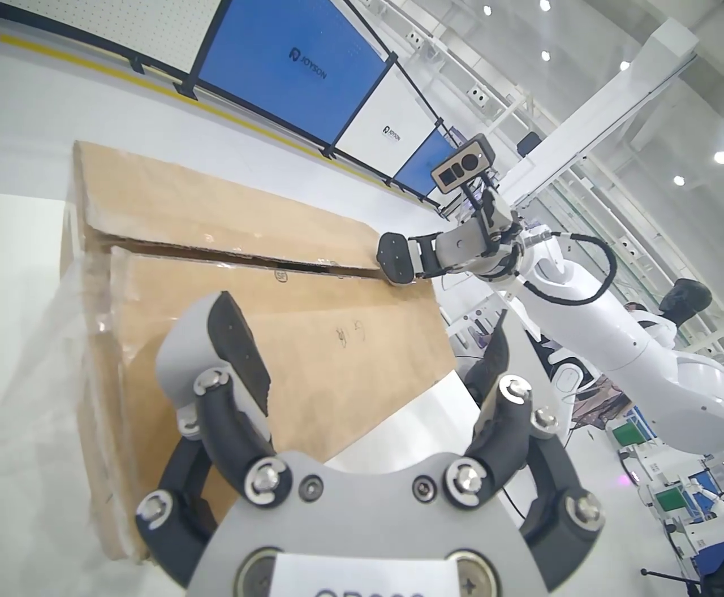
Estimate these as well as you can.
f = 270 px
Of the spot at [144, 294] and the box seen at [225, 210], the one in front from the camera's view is the spot at [144, 294].
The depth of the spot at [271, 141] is 88.2 inches.
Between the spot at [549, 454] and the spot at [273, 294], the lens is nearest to the spot at [549, 454].
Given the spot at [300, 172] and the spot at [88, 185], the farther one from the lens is the spot at [300, 172].
